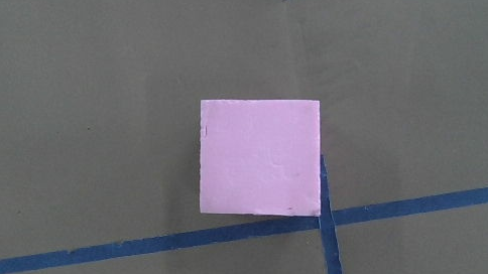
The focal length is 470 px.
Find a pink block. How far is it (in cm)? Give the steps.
Position in the image: (259, 144)
Opposite edges: (201, 157), (319, 157)
Size in the image = 319 - 201 = 118 px
True size ≈ 6.0 cm
Distance from the camera = focal length · true size / size in the image = 470 · 6.0 / 118 = 23.9 cm
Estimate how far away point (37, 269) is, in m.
0.299
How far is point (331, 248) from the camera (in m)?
0.293
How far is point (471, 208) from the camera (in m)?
0.291
